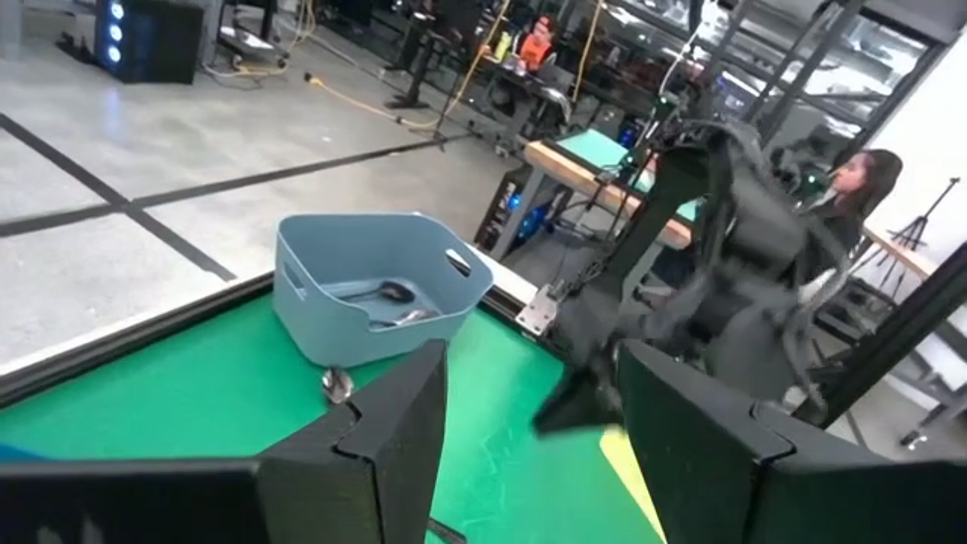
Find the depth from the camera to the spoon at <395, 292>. About 74.9 cm.
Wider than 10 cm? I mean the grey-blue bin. Yes.
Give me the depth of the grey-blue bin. About 68.6 cm.
